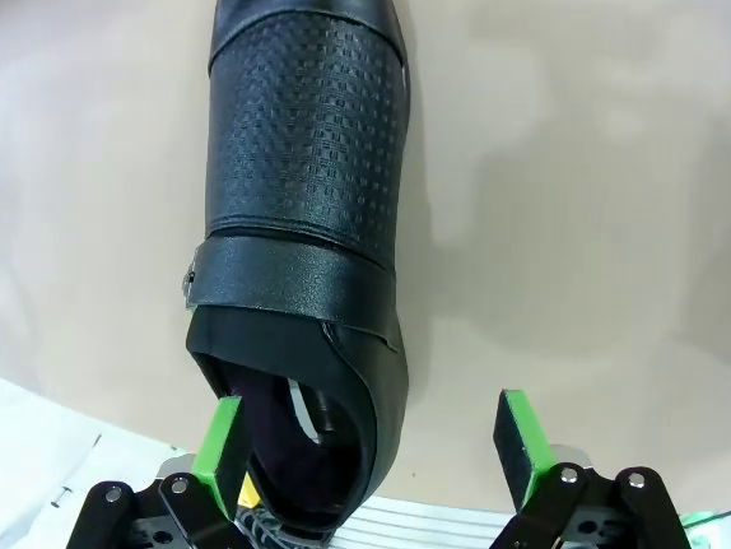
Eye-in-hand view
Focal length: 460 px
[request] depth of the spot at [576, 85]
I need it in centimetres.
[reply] 16.3 cm
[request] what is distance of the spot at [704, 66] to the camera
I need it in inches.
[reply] 5.5 in
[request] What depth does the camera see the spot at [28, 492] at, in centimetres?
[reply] 42.8 cm
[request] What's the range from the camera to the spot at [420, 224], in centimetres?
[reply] 20.8 cm
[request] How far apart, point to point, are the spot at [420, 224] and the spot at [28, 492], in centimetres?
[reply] 58.4 cm
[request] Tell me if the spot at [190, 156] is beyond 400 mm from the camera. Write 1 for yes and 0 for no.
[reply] 0
